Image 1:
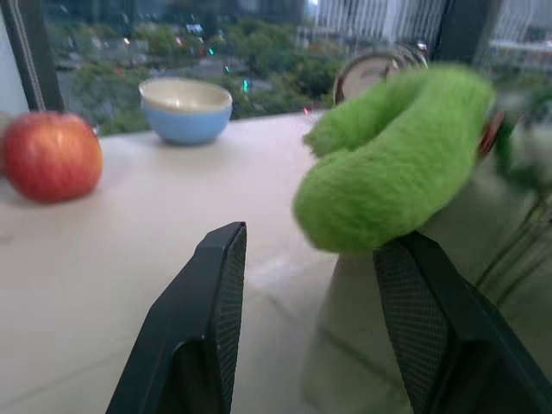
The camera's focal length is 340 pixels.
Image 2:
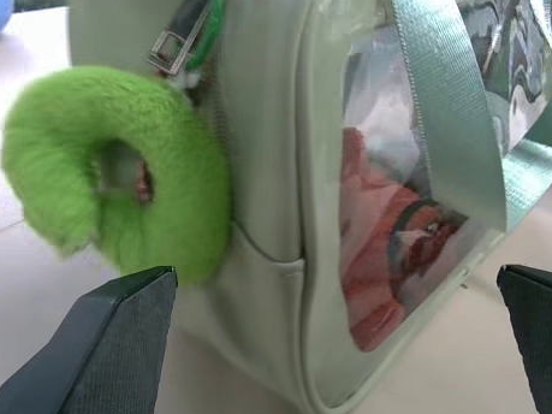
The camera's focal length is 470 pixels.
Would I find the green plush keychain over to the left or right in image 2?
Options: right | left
left
